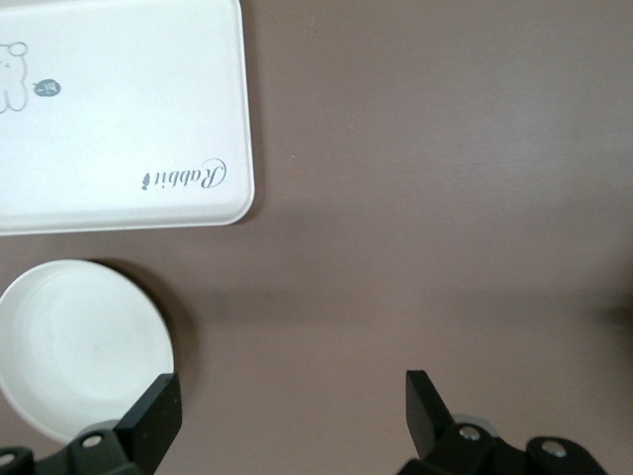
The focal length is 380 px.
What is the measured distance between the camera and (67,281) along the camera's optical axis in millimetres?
391

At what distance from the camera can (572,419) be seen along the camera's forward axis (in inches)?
14.25

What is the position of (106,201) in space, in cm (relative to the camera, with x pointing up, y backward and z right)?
(3.7, -37.8, -21.1)

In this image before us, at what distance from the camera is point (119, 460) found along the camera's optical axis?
0.094 metres

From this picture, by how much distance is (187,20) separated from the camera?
0.345 metres

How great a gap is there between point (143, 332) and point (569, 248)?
414 mm

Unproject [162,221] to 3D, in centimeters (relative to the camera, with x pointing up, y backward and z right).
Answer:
(1.8, -37.4, -15.3)

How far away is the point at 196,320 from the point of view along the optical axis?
391 millimetres

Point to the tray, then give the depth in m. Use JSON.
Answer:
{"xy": [119, 109], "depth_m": 0.363}

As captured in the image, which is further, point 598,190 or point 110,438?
point 598,190

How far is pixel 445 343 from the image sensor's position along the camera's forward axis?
365mm

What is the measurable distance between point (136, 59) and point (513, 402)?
48.4 centimetres

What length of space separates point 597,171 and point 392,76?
0.197 meters

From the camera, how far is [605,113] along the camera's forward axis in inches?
12.64

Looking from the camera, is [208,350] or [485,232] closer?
[485,232]

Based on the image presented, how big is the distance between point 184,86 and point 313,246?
0.192 meters

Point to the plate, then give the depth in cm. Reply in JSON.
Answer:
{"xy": [79, 346], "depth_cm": 40.4}

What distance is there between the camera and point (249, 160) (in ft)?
1.176
